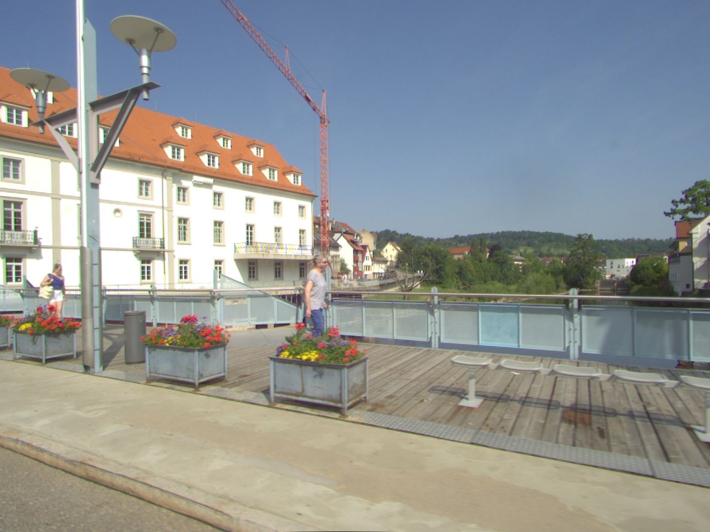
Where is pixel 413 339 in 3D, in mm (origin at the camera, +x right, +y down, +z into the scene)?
(1096, 1336, 8246)

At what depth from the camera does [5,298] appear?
53.9 ft

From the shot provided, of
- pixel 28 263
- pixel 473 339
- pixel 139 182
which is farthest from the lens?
pixel 139 182

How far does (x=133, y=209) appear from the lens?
113ft

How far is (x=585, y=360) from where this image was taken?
684 cm

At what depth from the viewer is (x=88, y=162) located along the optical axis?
6139 mm

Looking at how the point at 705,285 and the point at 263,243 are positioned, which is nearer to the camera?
the point at 263,243

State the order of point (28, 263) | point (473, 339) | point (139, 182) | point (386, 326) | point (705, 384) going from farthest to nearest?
point (705, 384), point (139, 182), point (28, 263), point (386, 326), point (473, 339)

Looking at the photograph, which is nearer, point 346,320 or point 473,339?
point 473,339

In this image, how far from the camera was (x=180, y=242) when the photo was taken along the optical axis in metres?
38.2

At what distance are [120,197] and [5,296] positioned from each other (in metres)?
19.2

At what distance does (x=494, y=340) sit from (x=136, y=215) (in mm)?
34211

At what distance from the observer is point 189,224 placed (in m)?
39.0

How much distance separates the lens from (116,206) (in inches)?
1318

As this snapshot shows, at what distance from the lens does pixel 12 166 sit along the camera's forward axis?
28517 millimetres

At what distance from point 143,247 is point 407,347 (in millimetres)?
32003

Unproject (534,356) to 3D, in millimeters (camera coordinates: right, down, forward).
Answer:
(2938, 1431, 7234)

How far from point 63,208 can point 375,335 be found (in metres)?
31.2

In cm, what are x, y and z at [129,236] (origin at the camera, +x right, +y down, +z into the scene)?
(-1811, -225, 3432)

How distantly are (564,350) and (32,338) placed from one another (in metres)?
8.63

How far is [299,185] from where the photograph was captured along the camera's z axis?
51478 millimetres

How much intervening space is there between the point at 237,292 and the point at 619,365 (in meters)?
8.03

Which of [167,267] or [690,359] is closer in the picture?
[690,359]
